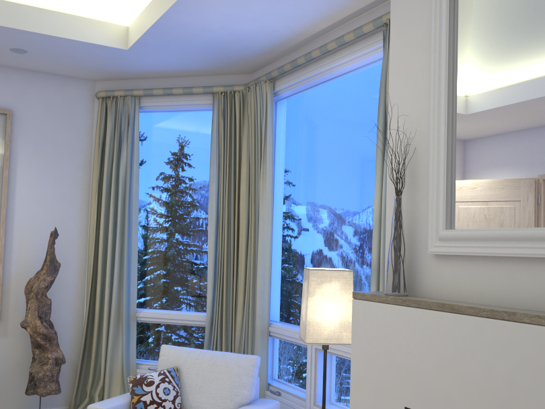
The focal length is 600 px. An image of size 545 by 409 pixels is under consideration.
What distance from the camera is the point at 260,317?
146 inches

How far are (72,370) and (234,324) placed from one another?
4.22ft

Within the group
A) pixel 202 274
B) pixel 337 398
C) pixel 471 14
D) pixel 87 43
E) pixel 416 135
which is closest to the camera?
pixel 471 14

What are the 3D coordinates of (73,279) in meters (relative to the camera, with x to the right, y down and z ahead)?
(-1.45, 0.55, 4.28)

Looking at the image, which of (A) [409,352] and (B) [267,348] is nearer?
(A) [409,352]

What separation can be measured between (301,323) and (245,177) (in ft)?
5.04

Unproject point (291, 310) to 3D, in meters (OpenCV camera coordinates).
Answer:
(0.11, 0.65, 3.66)

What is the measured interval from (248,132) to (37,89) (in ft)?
5.18

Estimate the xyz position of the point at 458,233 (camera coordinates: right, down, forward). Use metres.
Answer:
(0.58, 0.09, 1.89)

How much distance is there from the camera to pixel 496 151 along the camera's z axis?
1.82m

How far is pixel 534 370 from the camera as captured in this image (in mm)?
1555

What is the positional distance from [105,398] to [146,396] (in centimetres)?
112

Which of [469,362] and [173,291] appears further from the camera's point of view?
[173,291]

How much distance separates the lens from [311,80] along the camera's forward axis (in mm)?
3533

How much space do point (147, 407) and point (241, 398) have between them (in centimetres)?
49

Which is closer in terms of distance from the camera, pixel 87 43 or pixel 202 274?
pixel 87 43

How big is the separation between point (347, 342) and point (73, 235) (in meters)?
2.54

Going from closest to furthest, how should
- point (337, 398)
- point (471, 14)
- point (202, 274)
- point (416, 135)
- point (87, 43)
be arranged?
1. point (471, 14)
2. point (416, 135)
3. point (337, 398)
4. point (87, 43)
5. point (202, 274)

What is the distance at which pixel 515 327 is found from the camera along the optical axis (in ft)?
5.29

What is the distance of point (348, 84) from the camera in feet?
10.8

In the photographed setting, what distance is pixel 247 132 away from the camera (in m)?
4.04

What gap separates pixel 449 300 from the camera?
1953mm

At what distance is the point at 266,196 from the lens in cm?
378
